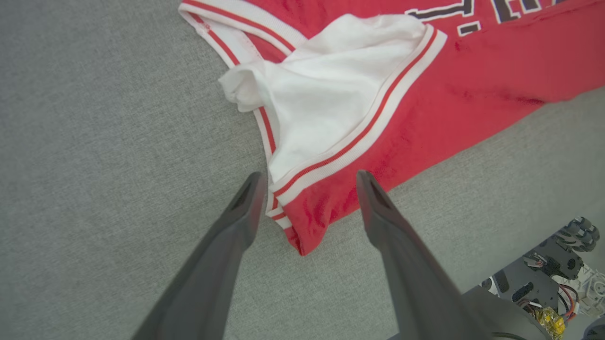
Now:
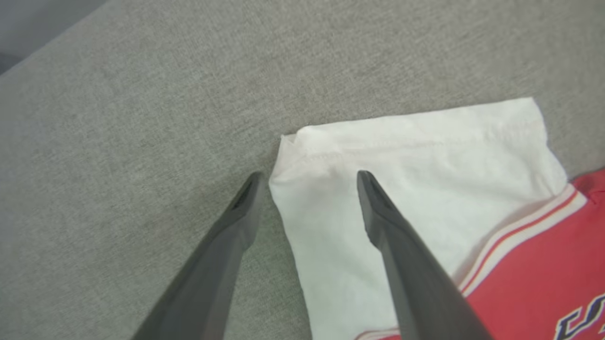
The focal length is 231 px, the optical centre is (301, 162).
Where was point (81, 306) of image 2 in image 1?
out of view
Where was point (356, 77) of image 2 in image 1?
out of view
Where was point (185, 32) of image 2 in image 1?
out of view
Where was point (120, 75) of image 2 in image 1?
out of view
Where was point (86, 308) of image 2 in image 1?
out of view
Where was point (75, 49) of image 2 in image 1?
out of view
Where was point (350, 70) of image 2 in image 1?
out of view
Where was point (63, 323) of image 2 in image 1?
out of view
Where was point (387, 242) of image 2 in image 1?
on the gripper
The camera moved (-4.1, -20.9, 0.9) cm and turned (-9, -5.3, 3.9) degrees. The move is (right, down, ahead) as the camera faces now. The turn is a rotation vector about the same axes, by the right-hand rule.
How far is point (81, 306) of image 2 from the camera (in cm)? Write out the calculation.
Same point in image 1: out of view, so can't triangulate
Depth ≈ 11.9 cm
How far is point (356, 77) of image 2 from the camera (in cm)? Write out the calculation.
Same point in image 1: out of view, so can't triangulate
Depth ≈ 10.5 cm
